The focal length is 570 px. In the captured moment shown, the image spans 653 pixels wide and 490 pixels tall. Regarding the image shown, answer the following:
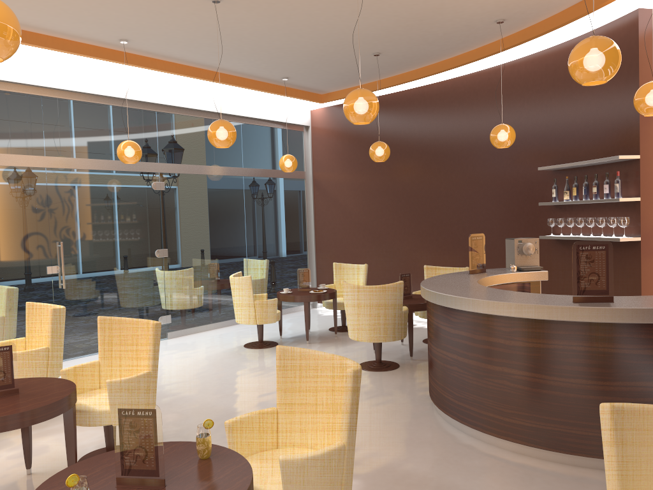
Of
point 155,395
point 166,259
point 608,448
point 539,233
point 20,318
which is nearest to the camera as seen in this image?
point 608,448

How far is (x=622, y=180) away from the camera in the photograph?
20.5 feet

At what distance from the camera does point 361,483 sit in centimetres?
368

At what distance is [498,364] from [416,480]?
1015mm

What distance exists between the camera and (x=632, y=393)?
3629 millimetres

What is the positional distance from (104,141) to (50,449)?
15.0ft

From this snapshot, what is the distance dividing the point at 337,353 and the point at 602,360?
3.97m

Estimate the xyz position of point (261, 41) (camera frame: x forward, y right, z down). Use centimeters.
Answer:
(716, -82, -258)

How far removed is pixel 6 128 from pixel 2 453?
4090mm

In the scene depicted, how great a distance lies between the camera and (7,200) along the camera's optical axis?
268 inches

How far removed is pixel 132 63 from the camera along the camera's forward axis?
7.49m

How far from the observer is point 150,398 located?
162 inches

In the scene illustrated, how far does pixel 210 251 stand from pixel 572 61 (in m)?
6.69

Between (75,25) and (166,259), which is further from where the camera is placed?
(166,259)

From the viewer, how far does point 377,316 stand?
6163 mm

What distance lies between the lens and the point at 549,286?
7.41 metres

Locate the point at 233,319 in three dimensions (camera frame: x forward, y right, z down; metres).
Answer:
(9.46, -1.56, 1.25)

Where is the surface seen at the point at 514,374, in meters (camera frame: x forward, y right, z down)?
(3.99, 1.33, 0.92)

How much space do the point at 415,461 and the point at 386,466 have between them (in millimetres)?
215

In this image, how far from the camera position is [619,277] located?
6.35 metres

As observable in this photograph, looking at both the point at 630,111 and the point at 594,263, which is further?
the point at 630,111

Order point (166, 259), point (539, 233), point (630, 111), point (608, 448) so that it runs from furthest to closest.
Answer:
point (166, 259) → point (539, 233) → point (630, 111) → point (608, 448)

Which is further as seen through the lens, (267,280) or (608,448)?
(267,280)
